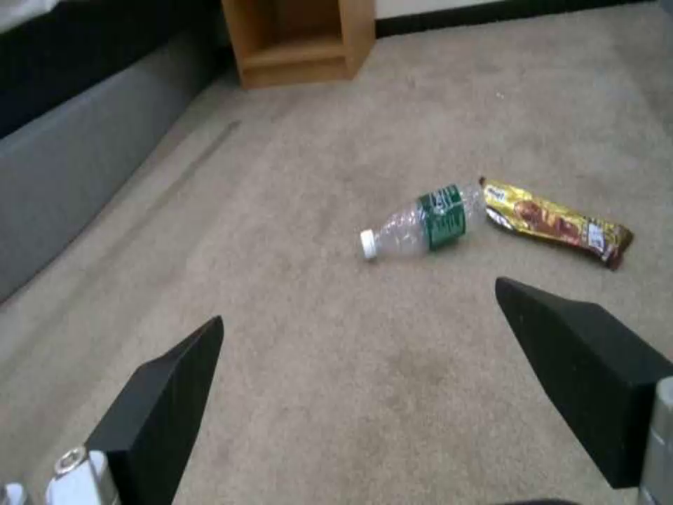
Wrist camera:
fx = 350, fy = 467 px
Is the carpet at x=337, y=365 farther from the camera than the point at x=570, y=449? Yes
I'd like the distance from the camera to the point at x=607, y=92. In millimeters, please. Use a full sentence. From the lens, the point at x=607, y=92 is about 686 millimeters away.
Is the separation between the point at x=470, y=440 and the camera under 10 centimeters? No
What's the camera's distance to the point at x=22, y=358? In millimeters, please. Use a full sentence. Seen from the camera, the point at x=22, y=358 lies at a depth of 530 millimeters.
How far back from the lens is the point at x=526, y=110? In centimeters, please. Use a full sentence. The point at x=526, y=110 lies at roughly 70.3 centimeters from the camera.
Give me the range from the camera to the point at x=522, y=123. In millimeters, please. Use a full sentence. Measured from the camera, the point at x=522, y=123 is 675 millimeters away.
